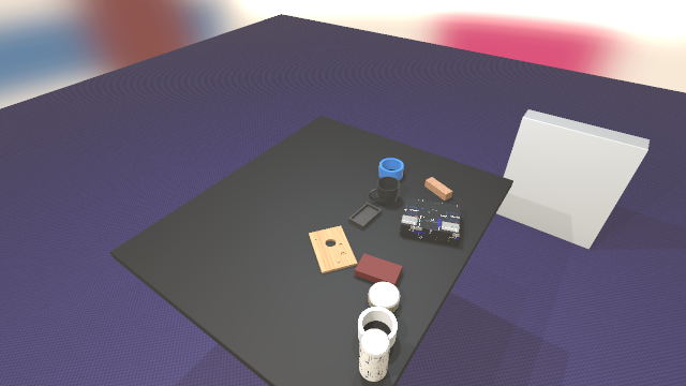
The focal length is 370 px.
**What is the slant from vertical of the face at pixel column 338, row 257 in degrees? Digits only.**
88

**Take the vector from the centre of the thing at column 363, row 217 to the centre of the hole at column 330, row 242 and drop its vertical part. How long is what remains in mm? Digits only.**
170

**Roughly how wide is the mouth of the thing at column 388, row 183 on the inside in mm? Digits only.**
75

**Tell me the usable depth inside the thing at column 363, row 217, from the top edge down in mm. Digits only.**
11

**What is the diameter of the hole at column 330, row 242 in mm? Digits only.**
34

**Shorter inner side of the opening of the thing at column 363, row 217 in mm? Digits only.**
52

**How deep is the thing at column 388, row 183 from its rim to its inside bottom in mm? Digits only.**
60

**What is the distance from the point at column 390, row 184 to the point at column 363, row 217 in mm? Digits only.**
174

